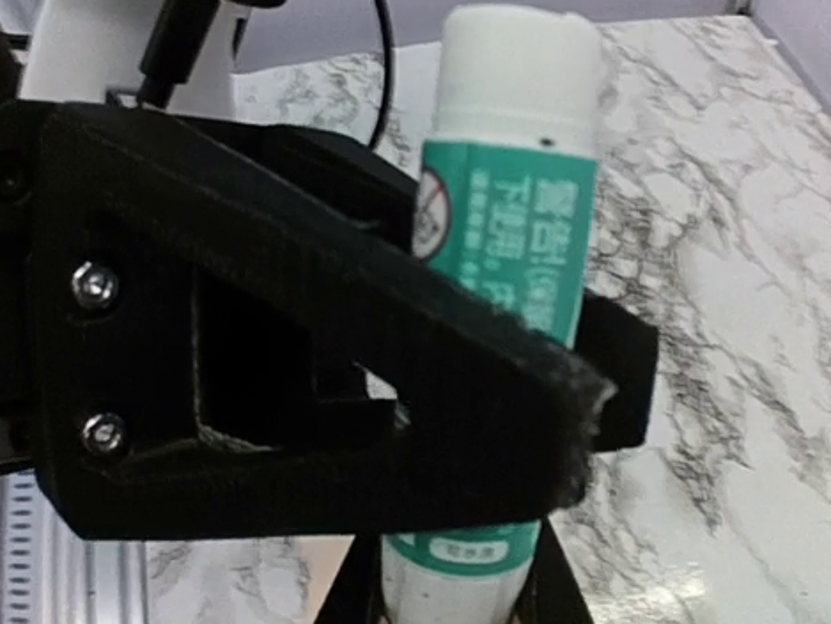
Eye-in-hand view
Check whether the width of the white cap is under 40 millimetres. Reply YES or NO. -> YES.
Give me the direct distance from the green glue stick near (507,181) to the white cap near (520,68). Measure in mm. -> 11 millimetres.
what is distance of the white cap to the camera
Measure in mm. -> 57 millimetres.
